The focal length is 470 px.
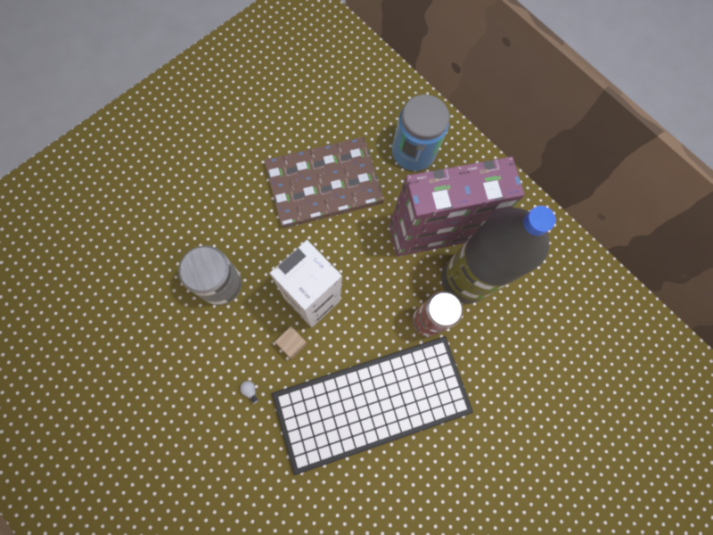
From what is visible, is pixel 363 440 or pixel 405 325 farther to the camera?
pixel 405 325

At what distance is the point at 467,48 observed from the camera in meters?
0.960

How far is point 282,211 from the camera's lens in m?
0.816

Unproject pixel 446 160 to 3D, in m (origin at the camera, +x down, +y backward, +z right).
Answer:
(-0.202, -0.876, 0.168)

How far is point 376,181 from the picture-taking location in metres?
0.838

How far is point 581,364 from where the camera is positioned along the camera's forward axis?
2.606 feet

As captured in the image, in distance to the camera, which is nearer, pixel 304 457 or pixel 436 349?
pixel 304 457

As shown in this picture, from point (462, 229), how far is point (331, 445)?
396mm

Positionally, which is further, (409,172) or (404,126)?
(409,172)

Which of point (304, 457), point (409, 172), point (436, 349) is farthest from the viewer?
point (409, 172)

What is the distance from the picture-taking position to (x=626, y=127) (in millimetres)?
797

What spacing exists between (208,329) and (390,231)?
1.167ft

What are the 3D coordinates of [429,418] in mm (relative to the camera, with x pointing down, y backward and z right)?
(241, -745, 116)

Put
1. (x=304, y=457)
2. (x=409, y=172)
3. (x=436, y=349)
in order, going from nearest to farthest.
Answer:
(x=304, y=457)
(x=436, y=349)
(x=409, y=172)

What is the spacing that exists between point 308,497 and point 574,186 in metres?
0.806

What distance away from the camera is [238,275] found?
0.772 meters

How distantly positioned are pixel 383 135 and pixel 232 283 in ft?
1.304

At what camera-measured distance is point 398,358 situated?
2.513ft

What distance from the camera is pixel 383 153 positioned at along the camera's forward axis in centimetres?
87.3

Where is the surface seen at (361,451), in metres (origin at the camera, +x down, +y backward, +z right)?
(0.289, -0.732, 0.008)

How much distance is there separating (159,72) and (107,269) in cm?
39.2

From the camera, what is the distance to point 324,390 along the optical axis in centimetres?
74.8

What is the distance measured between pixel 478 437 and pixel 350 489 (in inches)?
8.68
